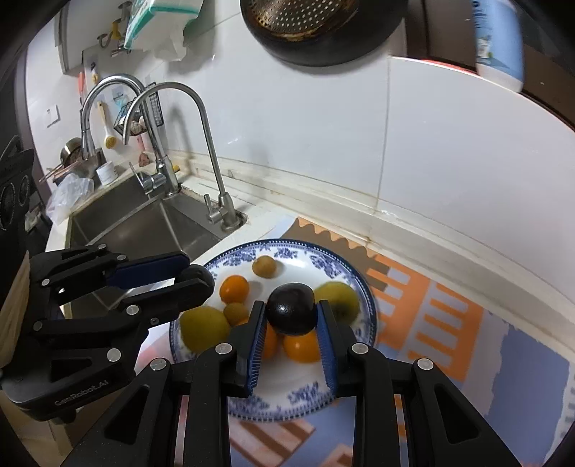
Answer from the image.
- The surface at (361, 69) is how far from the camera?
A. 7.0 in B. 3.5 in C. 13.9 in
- A
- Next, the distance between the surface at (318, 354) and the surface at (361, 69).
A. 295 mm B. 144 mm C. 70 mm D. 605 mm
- A
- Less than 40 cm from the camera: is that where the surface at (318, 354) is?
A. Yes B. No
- A
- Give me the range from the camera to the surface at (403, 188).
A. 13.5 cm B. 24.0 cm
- B
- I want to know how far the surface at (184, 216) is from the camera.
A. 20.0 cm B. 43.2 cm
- B
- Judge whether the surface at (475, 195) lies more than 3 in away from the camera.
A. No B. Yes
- B
